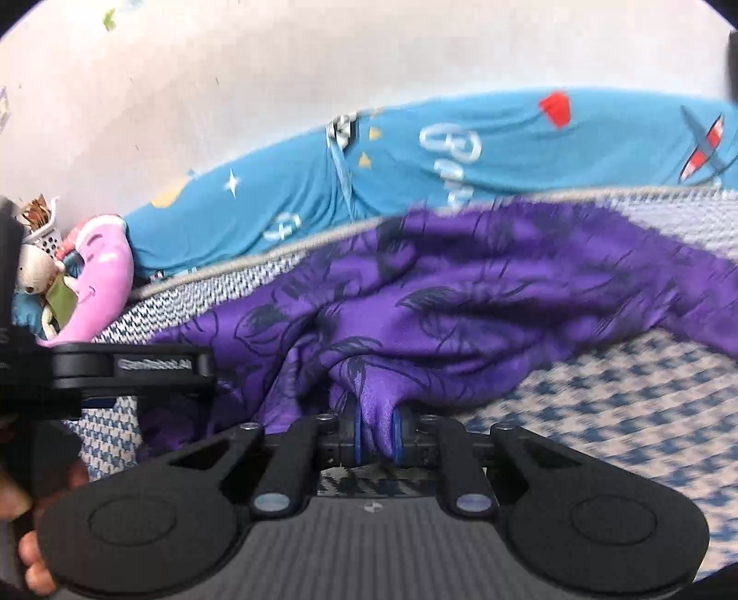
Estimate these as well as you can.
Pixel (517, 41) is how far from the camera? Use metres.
about 0.393 m
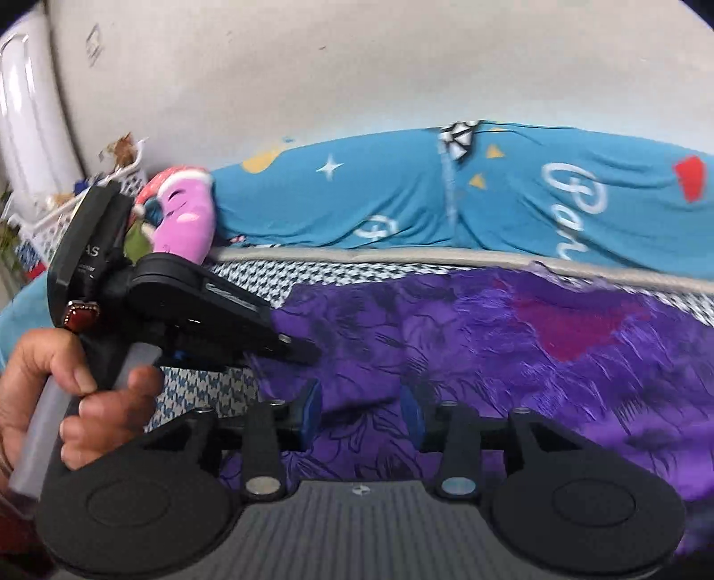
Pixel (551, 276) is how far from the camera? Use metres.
about 0.303 m
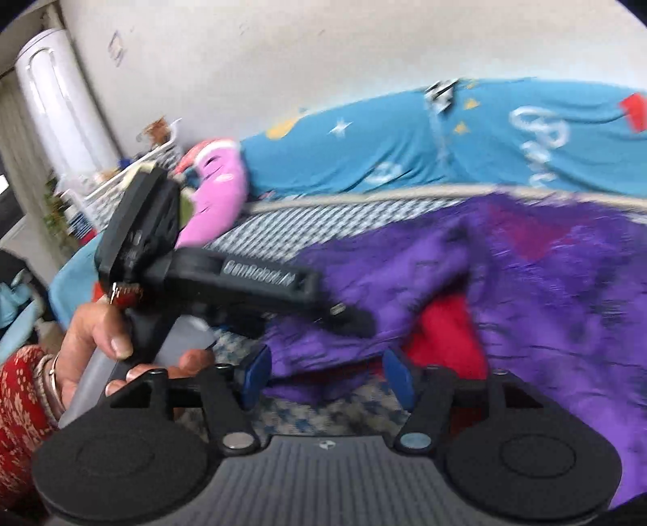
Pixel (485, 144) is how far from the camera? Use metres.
about 0.374 m
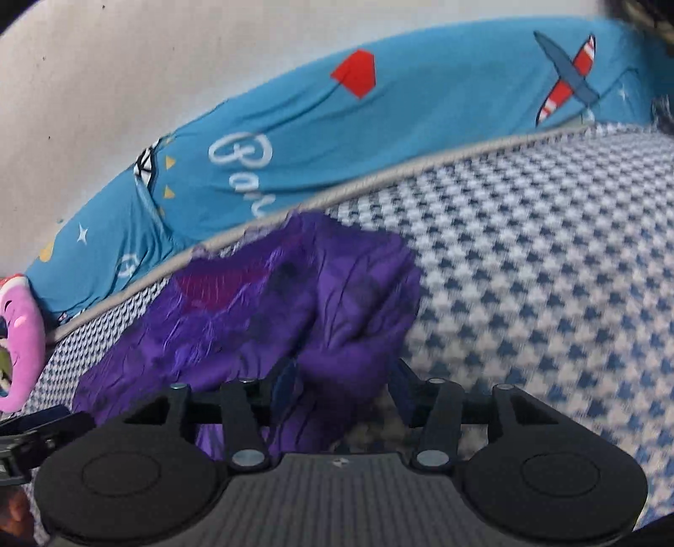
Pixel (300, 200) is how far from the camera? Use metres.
about 0.393 m
